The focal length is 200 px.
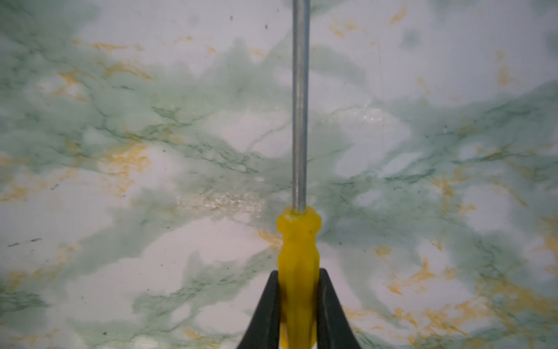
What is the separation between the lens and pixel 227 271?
13.1 centimetres

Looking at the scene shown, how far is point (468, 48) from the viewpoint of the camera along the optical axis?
0.321 ft

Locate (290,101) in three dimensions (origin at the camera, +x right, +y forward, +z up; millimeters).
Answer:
(4, 106, 36)

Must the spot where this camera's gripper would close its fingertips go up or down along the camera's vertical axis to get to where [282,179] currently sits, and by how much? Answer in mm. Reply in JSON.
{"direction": "up", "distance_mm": 47}

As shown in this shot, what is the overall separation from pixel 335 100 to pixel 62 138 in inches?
6.27

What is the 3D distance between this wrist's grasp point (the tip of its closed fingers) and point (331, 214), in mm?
47

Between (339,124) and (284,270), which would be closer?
(284,270)

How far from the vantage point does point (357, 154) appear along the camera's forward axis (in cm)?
11.1

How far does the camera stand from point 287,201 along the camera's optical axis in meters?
0.12

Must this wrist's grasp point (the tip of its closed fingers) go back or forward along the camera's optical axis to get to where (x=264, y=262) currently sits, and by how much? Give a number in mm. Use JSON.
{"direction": "forward", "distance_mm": 33}

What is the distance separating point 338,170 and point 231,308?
116 mm

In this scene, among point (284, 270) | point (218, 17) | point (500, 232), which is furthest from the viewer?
point (500, 232)

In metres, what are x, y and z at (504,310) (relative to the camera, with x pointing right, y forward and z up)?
(0.149, 0.131, -0.087)

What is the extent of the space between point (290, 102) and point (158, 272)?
136 mm

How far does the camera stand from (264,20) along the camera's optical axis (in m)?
0.10

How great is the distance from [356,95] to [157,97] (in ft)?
0.36

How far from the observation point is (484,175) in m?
0.11

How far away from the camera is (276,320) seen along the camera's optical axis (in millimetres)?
73

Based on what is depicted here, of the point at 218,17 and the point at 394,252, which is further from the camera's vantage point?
the point at 394,252

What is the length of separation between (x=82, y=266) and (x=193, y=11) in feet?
0.55

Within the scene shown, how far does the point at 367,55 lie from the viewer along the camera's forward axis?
0.10 m

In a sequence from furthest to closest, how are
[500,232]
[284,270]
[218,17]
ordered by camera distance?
[500,232] → [218,17] → [284,270]

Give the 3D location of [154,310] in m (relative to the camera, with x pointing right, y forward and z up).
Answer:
(-0.092, 0.140, -0.092)

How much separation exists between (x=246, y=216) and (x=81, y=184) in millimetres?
104

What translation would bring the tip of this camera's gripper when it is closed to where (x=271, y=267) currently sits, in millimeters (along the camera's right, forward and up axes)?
(-8, 34, -8)

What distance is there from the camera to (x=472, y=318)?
5.26 inches

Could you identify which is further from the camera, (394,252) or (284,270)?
(394,252)
